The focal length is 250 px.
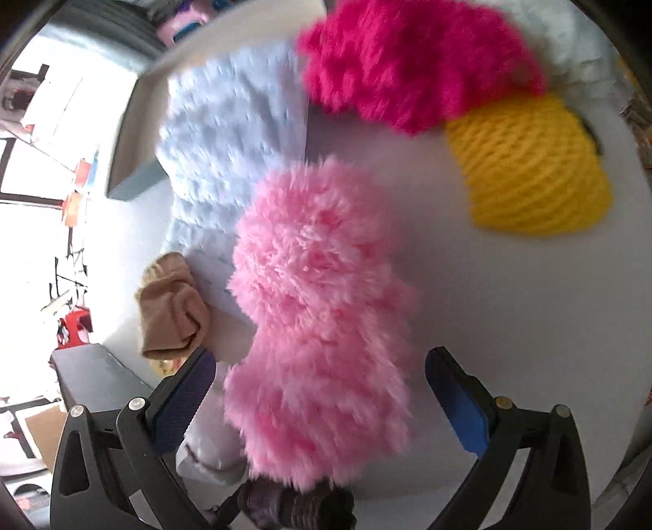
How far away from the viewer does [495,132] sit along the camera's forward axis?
3.54 inches

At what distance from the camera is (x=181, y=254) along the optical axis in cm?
17.6

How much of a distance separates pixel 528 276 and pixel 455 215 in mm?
56

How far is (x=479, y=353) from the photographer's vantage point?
0.114 metres

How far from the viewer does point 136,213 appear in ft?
0.703

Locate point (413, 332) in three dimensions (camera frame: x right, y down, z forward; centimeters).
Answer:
(5.1, 2.9, 12.7)

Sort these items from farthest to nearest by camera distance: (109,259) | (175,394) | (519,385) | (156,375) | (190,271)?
(109,259), (156,375), (190,271), (519,385), (175,394)

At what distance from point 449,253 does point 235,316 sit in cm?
13.7

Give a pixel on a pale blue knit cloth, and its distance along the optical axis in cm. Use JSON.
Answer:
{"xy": [228, 133], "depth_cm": 12.3}

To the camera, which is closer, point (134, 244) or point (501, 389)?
point (501, 389)

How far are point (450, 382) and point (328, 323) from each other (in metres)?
0.052

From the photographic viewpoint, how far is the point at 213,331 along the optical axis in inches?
6.69

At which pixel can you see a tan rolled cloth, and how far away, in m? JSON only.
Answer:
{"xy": [171, 305], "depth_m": 0.145}

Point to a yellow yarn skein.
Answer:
(530,167)

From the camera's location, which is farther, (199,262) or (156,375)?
(156,375)

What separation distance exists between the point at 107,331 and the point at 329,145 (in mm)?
359

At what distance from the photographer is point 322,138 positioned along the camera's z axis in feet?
0.468

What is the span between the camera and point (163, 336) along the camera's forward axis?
13.3cm

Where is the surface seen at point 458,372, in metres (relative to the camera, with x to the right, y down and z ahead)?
(0.052, 0.035, 0.078)

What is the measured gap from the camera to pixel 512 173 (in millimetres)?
92
